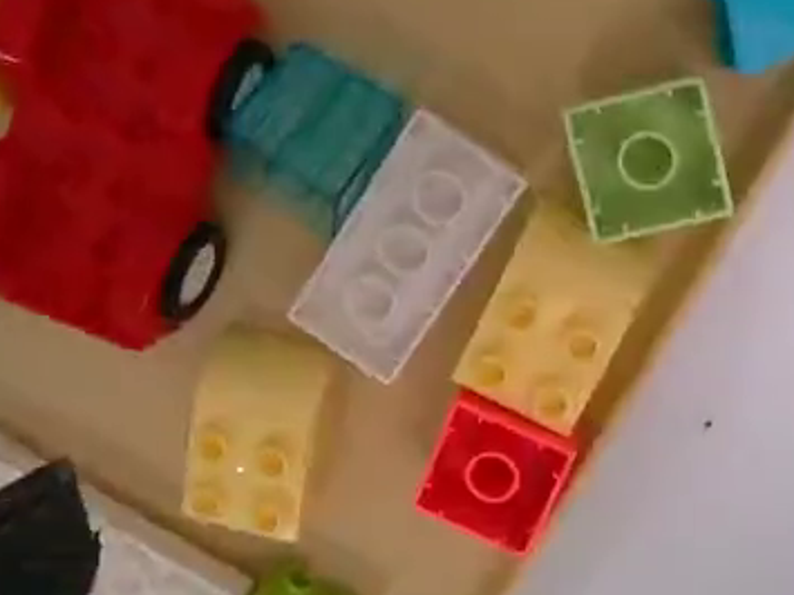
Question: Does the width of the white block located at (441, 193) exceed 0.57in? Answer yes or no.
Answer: Yes

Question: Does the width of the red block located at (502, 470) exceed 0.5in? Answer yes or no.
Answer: Yes

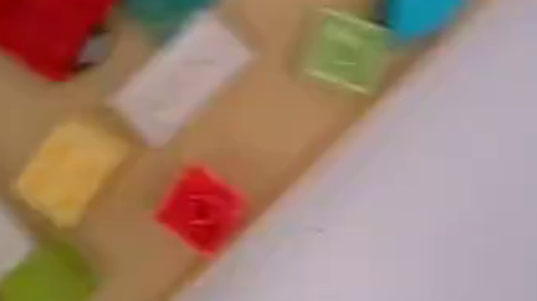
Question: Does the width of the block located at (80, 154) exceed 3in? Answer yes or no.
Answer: No

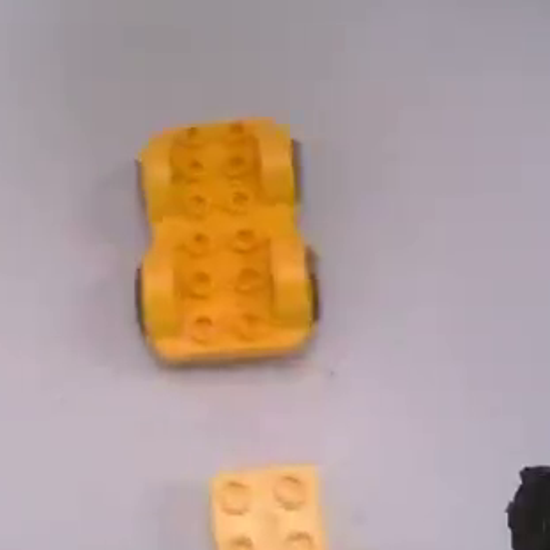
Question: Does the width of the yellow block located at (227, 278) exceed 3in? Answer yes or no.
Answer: No

